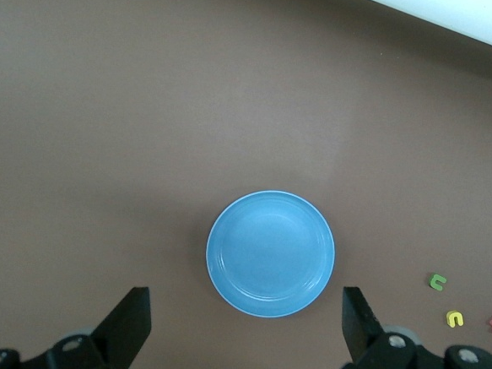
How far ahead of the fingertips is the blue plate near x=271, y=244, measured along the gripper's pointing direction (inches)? 13.8 in
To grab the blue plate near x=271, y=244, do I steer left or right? right
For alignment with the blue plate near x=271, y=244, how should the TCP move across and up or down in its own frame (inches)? right: 0.6 in; down: 3.4 in
